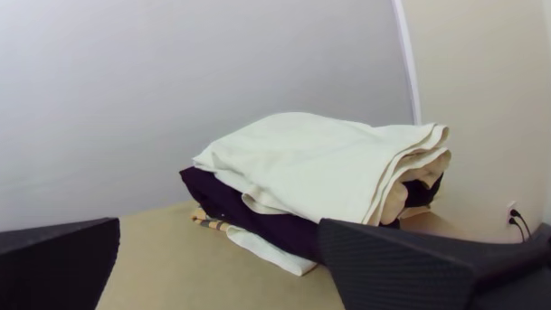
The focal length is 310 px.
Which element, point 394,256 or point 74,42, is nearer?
point 394,256

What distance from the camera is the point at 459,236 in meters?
0.270

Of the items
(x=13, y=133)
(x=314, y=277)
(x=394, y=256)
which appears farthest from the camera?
(x=13, y=133)

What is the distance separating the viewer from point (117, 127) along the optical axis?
1.870 ft

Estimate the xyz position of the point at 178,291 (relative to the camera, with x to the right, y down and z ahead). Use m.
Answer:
(-0.100, 0.149, 0.301)

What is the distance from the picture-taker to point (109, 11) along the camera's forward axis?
0.509m

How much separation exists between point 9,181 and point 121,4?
0.483 metres

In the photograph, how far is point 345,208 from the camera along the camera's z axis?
0.803 ft

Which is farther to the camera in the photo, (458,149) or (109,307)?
(458,149)

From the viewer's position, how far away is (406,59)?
709 mm

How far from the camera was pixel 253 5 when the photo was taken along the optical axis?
0.587 meters

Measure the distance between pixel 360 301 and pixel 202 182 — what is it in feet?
1.204

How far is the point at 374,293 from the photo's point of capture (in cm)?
7.4

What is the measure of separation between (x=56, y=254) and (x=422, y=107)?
81.1 cm

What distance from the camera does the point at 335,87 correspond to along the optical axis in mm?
675

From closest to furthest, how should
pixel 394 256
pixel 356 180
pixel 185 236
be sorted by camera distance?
pixel 394 256
pixel 356 180
pixel 185 236

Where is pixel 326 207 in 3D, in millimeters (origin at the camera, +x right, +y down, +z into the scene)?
(44, 44, 261)

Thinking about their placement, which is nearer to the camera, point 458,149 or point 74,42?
point 74,42

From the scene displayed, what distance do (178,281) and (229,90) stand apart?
0.404 meters

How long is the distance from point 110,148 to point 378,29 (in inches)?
26.18

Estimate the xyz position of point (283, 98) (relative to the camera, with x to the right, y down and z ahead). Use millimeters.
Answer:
(18, -118, 649)

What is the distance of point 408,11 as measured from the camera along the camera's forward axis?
650 millimetres

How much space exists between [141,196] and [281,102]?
0.359 metres
